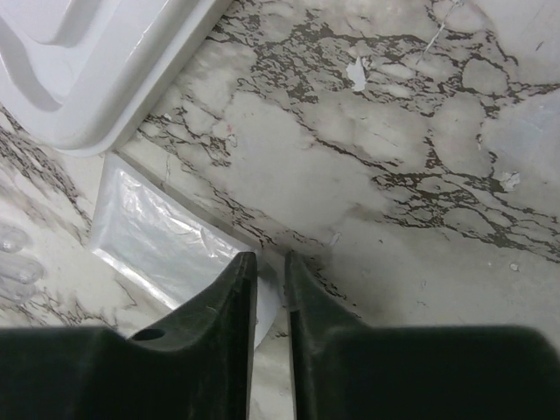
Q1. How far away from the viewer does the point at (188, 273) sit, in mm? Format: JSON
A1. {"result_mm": 173}

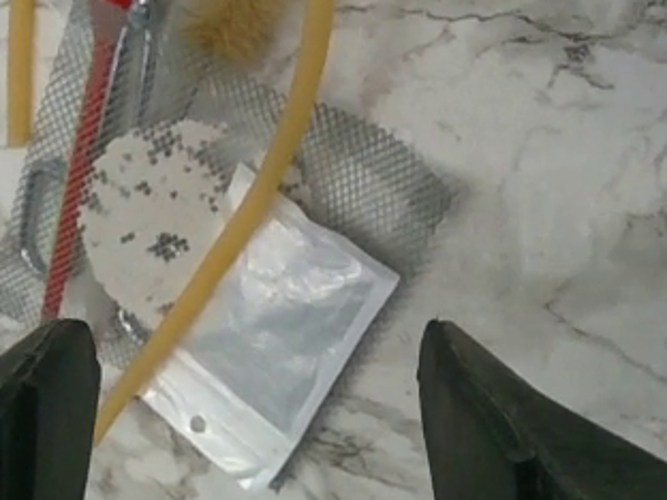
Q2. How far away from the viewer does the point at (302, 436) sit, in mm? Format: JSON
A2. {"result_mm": 304}

